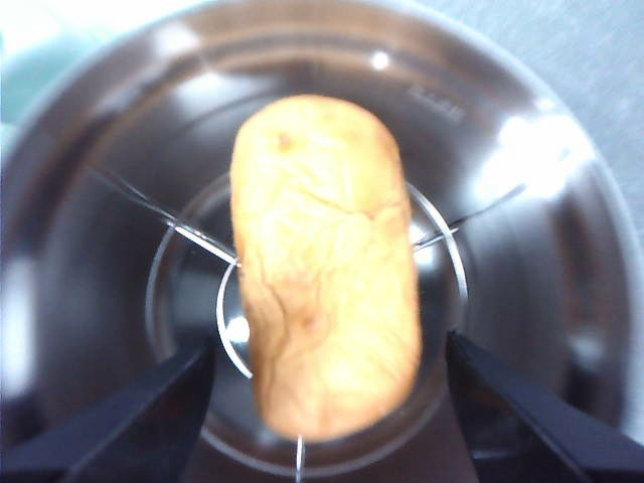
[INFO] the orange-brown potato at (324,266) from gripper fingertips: 2.8 cm
